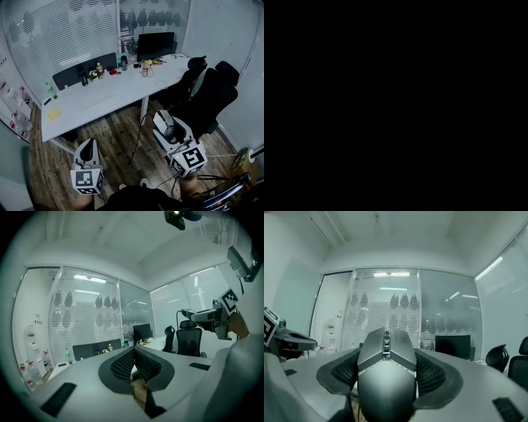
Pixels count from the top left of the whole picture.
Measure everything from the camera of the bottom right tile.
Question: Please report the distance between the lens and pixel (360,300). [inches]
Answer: The estimated depth of pixel (360,300) from the camera is 51.5 inches.

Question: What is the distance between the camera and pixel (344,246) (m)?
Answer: The range from the camera to pixel (344,246) is 1.465 metres.

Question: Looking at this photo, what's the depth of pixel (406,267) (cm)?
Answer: From the lens, pixel (406,267) is about 130.0 centimetres away.

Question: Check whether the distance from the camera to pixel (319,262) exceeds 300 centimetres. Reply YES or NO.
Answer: NO

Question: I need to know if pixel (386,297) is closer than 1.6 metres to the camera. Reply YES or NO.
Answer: YES

